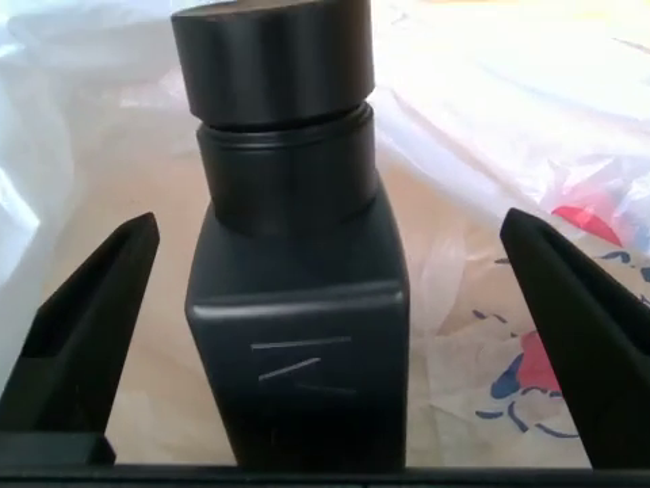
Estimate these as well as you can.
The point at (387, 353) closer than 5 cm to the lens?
No
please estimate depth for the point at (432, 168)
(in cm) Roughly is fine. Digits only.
16
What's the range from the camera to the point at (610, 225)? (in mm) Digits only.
158
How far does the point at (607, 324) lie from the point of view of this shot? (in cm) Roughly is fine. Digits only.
8
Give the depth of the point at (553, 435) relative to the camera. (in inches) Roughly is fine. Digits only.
6
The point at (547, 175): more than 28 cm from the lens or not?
No
